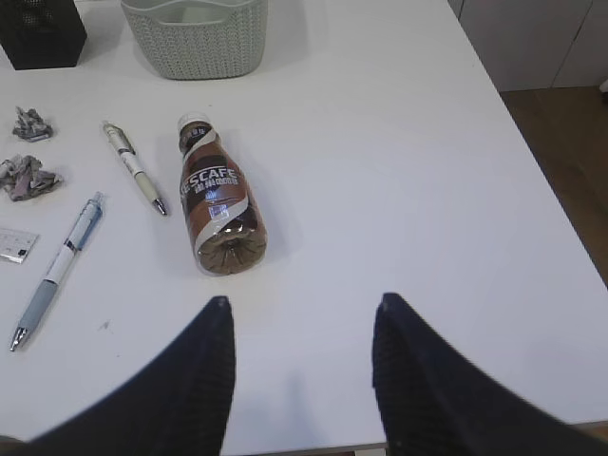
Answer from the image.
The coffee at pixel (x=216, y=197) has a width of 54 millimetres.
The camera sees the coffee at pixel (x=216, y=197) at a depth of 357 millimetres.
